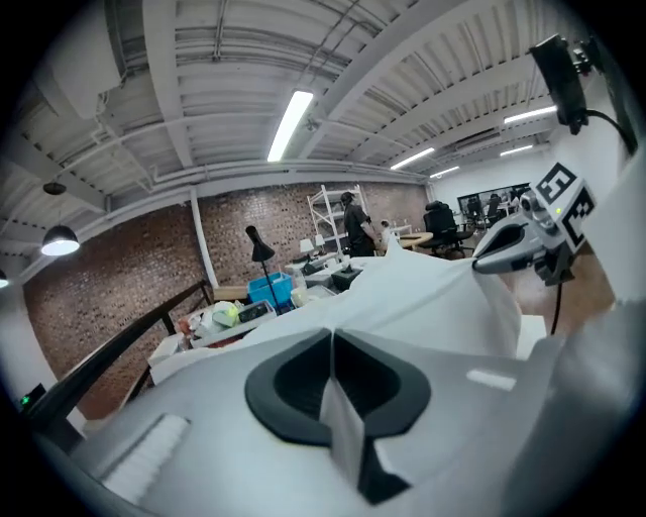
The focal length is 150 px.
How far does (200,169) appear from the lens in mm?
1678

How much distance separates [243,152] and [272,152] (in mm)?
1036

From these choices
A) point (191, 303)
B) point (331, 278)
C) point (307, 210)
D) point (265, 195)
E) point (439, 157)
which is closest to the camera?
point (331, 278)

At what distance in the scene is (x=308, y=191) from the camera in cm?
320.2

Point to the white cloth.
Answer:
[348, 425]

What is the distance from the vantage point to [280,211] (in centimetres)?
286.2

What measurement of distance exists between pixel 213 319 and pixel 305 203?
296.0cm

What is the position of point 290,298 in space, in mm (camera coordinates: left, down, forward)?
(248, 289, 979)

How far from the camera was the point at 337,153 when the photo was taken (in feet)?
10.91

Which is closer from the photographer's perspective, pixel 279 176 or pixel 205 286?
pixel 205 286

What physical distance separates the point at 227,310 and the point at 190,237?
242.9cm

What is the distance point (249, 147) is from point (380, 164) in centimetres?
404.7

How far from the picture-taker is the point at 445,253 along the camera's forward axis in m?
2.93

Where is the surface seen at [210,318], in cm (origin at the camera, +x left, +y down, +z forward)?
(48.9, 26.7, 52.1)

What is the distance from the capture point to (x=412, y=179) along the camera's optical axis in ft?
17.63

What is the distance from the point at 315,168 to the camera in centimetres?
298.0

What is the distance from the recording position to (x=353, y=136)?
2.72m

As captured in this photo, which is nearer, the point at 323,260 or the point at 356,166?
the point at 323,260
